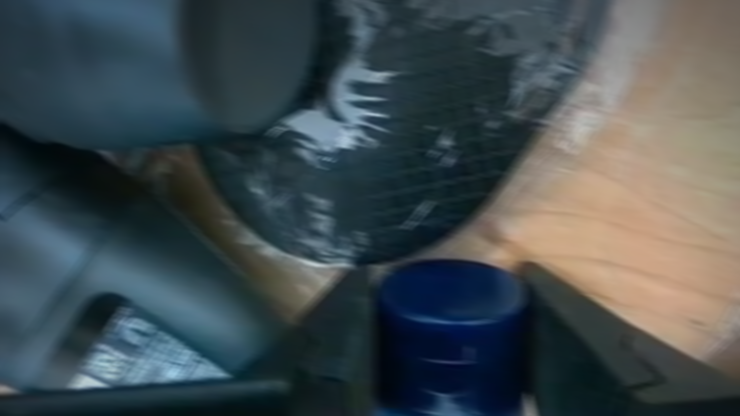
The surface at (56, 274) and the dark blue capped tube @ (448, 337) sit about 6.6 centimetres from each other.
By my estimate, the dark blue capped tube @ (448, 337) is 8.0 centimetres from the camera.
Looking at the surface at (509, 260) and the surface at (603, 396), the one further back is the surface at (509, 260).
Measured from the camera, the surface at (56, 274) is 8.9 centimetres away.
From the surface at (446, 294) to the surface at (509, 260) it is 2.2 centimetres.
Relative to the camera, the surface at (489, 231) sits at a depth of 10.2 centimetres.
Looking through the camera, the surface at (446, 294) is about 8.7 centimetres away.
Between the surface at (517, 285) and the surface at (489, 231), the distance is 1.4 centimetres.
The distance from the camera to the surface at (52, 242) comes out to 9.0 centimetres.
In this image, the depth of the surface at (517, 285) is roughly 9.2 centimetres.
